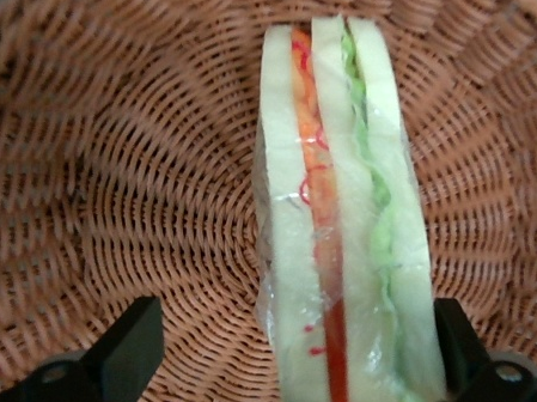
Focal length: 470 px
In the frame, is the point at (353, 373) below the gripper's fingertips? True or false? true
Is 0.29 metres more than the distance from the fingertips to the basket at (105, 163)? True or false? true
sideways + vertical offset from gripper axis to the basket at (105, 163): 0.095 metres left and 0.040 metres up
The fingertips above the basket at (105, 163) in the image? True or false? false
